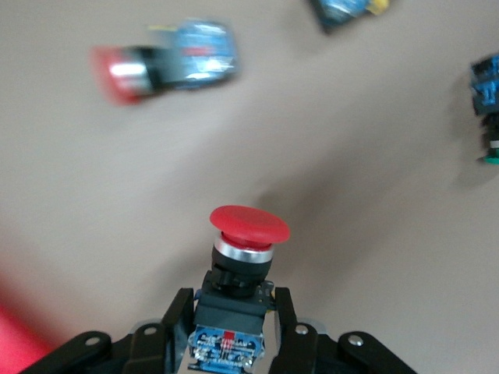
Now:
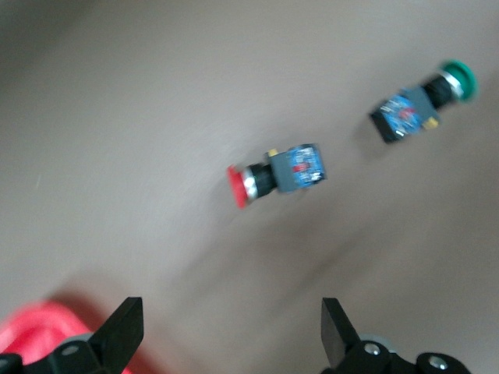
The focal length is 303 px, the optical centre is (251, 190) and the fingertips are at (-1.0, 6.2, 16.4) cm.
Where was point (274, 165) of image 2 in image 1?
[161, 45]
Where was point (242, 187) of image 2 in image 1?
[110, 75]
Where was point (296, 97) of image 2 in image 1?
out of view
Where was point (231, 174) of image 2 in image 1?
[96, 54]
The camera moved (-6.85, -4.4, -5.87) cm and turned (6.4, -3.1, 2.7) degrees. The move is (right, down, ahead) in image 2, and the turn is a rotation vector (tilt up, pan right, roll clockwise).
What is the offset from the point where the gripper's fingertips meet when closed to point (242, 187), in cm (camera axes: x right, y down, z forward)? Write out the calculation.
In image 1: (110, 75)
Lens distortion: small
Without the rotation = (110, 75) rotated by (-6.4, 3.1, -2.7) degrees = (130, 120)
Shift in x = 130 - 242 = -112 px
Pixels from centre = 130 - 251 = -121 px
Depth = (focal length * move right - pixels from centre * move ahead) / shift = (303 * (-6.85) - (-121) * (-5.87)) / (-112) = (-2075.55 - 710.27) / (-112) = -2785.82 / (-112) = 24.9 cm
Right of the camera = (x - centre x) * depth / focal length = (242 - 251) * 24.9 / 303 = -0.7 cm
Down from the camera = (y - centre y) * depth / focal length = (187 - 190) * 24.9 / 303 = -0.2 cm
From the fingertips = (right, down, depth) - fingertips = (-0.7, -0.2, 24.9) - (-1.0, 6.2, 16.4) = (0.3, -6.4, 8.5) cm
Is that point where the fingertips would close? no
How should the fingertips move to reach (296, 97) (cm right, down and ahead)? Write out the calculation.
In image 1: out of view, so can't triangulate
Depth ≈ 27.4 cm
Right of the camera = (x - centre x) * depth / focal length = (296 - 251) * 27.4 / 303 = 4.1 cm
Down from the camera = (y - centre y) * depth / focal length = (97 - 190) * 27.4 / 303 = -8.4 cm
From the fingertips = (right, down, depth) - fingertips = (4.1, -8.4, 27.4) - (-1.0, 6.2, 16.4) = (5.1, -14.6, 11.0) cm
Is that point where the fingertips would close? no
